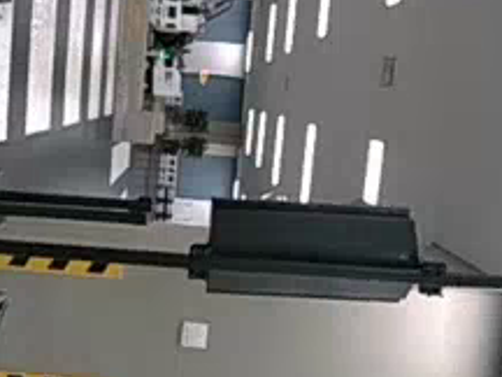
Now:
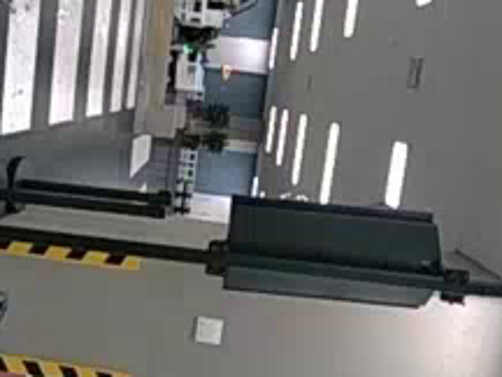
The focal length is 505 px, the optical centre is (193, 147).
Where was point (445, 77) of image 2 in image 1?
[416, 75]
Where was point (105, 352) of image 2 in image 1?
[91, 362]
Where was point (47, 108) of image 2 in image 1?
[23, 118]
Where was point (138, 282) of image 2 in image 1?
[121, 290]
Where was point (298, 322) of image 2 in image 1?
[282, 322]
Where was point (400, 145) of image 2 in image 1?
[377, 143]
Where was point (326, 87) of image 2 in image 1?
[302, 88]
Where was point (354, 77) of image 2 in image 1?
[329, 78]
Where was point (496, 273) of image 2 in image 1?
[472, 265]
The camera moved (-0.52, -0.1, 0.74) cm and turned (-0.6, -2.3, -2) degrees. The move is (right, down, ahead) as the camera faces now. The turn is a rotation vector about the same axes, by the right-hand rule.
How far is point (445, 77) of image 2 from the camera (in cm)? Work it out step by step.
Same point in image 1: (416, 75)
Lens distortion: small
Corrected for the turn = (416, 75) rotated by (0.6, 2.3, 2) degrees = (444, 77)
Parallax in x = 444 - 445 = -1 px, too small to triangulate
Depth by eye ≈ 367.9 cm
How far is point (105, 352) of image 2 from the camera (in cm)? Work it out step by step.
Same point in image 1: (91, 362)
Lens distortion: small
Corrected for the turn = (91, 362) rotated by (0.6, 2.3, 2) degrees = (105, 351)
Parallax in y = 351 - 352 = -1 px, too small to triangulate
Depth by eye ≈ 247.2 cm
